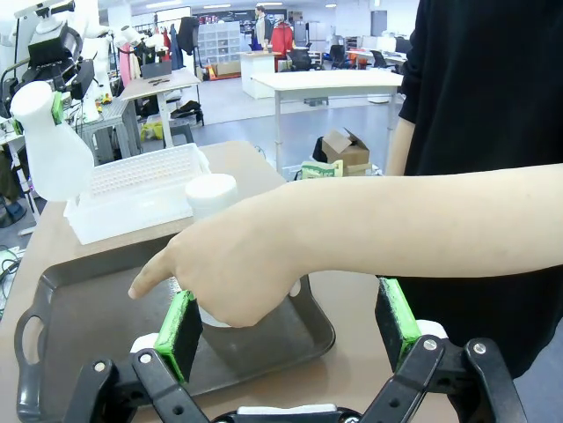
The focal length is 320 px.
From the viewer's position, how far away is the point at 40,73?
0.973 feet

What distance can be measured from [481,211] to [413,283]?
0.905 ft

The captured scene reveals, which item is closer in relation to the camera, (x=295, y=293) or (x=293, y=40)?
(x=295, y=293)

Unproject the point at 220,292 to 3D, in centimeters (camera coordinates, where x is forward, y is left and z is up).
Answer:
(19.4, 3.9, -4.5)

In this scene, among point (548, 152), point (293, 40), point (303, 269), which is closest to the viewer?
point (303, 269)

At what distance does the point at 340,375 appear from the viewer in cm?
31.3

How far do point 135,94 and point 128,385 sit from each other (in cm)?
235.6

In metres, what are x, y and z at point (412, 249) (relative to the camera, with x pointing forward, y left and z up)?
(0.170, -0.073, -0.017)

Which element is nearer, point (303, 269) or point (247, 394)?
point (303, 269)

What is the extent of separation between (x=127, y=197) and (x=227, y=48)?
6007 millimetres

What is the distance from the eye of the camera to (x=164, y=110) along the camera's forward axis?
2.139 meters

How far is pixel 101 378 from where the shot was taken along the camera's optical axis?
7.7 cm

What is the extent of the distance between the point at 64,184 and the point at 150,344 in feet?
1.213

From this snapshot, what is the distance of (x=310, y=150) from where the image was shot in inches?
126.63

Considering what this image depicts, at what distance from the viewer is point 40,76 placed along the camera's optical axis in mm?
296

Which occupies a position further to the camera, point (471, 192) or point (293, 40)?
point (293, 40)

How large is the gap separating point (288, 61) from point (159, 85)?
3.775m

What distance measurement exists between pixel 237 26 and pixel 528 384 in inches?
257.15

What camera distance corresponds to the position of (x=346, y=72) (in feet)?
7.504

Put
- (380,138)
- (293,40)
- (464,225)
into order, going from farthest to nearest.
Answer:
1. (293,40)
2. (380,138)
3. (464,225)

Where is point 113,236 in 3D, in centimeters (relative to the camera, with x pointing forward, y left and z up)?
(53.3, 31.3, -3.2)

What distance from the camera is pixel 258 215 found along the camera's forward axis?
187 mm

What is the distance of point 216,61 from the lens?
557.7 cm
